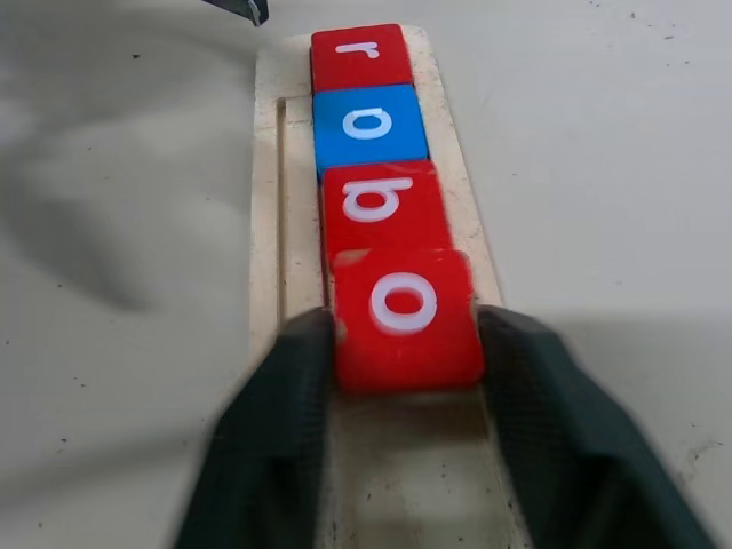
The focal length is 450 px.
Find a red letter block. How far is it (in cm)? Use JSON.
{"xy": [407, 334], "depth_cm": 9.0}
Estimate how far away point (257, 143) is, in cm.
14.4
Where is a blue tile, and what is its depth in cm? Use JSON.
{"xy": [364, 125], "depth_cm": 13.5}
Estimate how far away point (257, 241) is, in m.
0.125
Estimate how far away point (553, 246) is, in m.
0.121
